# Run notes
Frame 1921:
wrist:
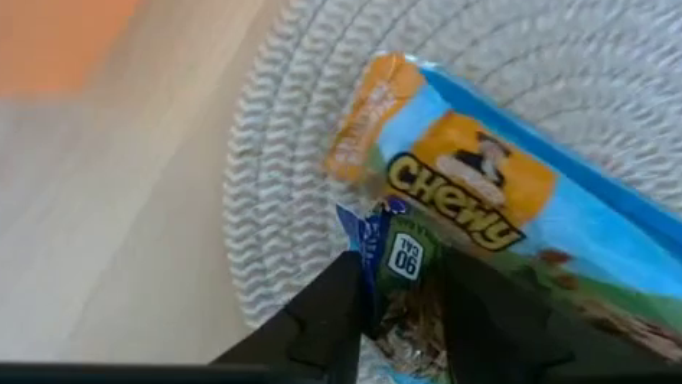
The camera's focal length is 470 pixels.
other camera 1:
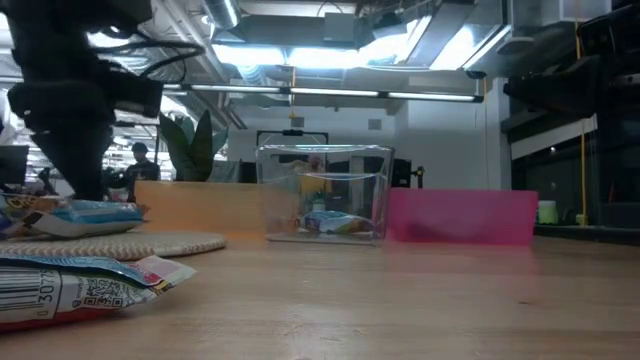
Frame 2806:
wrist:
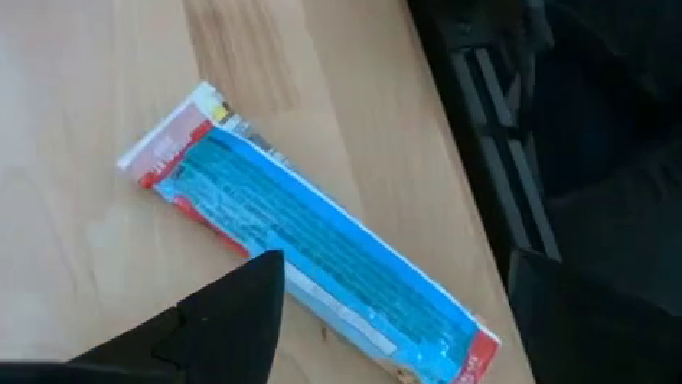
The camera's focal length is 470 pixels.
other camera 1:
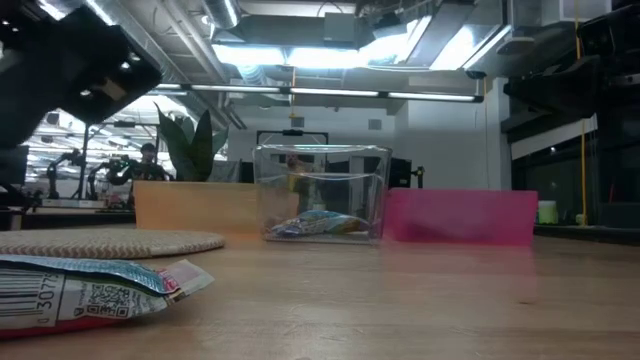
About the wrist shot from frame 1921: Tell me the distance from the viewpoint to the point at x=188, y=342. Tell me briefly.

Around 145 millimeters.

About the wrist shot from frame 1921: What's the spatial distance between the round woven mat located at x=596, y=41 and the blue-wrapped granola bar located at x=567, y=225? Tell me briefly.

Just about 63 millimeters.

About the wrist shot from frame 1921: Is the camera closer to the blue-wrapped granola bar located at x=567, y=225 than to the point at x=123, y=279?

Yes.

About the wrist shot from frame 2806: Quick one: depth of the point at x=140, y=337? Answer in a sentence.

The point at x=140, y=337 sits about 64 millimeters away.

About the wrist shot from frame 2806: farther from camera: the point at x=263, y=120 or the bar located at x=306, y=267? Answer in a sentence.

The point at x=263, y=120 is farther.

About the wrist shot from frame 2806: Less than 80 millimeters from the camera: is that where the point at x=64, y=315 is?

No.

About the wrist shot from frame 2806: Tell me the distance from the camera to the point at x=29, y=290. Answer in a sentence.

It's roughly 146 millimeters from the lens.

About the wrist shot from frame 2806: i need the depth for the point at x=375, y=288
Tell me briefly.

157 millimeters or so.

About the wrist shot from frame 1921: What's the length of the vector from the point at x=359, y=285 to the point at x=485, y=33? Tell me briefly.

88 millimeters or so.

